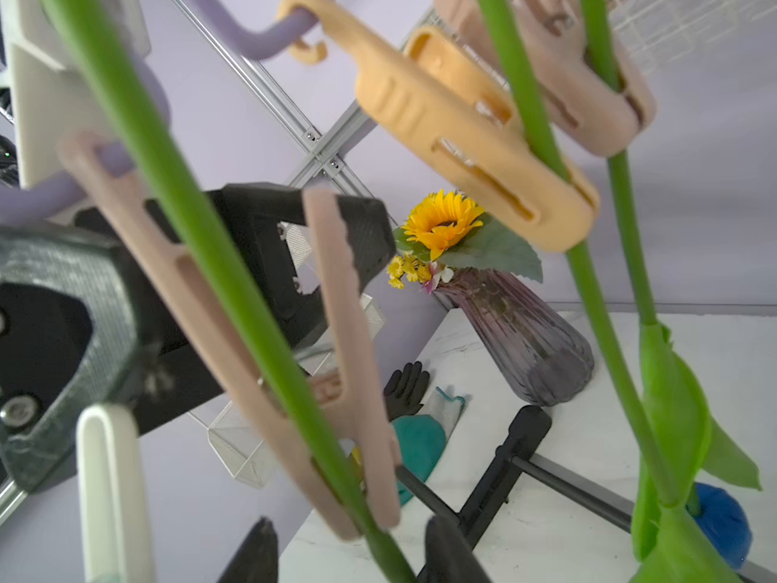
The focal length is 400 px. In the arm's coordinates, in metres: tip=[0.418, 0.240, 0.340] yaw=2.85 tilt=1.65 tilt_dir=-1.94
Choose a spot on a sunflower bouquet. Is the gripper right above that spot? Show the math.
Sunflower bouquet: pixel (447, 238)
Spot straight below the gripper: (349, 540)
Offset right in the picture ≈ 0.072 m
Offset up in the picture ≈ 0.300 m
Picture right, in the arm's axes = (cos(yaw), sin(yaw)) = (cos(2.85), sin(2.85)) = (-0.958, 0.287)
Picture up, in the arm's axes = (-sin(yaw), cos(yaw)) = (-0.287, -0.958)
Move = offset right * picture right + offset up * picture up = 0.072 * (-0.958, 0.287) + 0.300 * (-0.287, -0.958) = (-0.155, -0.267) m
Target = tip + move = (0.418, 0.240) + (-0.155, -0.267) = (0.263, -0.027) m
Length of the move = sqrt((-0.155)^2 + (-0.267)^2) = 0.309 m
Lined up (within 0.02 m)? 0.309 >= 0.02, so no
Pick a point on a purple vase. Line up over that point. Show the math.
Purple vase: pixel (544, 356)
Spot straight below the gripper: (349, 540)
Offset right in the picture ≈ 0.079 m
Offset up in the picture ≈ 0.348 m
Picture right, in the arm's axes = (cos(yaw), sin(yaw)) = (cos(2.85), sin(2.85)) = (-0.958, 0.287)
Picture up, in the arm's axes = (-sin(yaw), cos(yaw)) = (-0.287, -0.958)
Move = offset right * picture right + offset up * picture up = 0.079 * (-0.958, 0.287) + 0.348 * (-0.287, -0.958) = (-0.176, -0.311) m
Target = tip + move = (0.418, 0.240) + (-0.176, -0.311) = (0.242, -0.071) m
Length of the move = sqrt((-0.176)^2 + (-0.311)^2) = 0.357 m
Lined up before the move (within 0.02 m)? 0.357 >= 0.02, so no
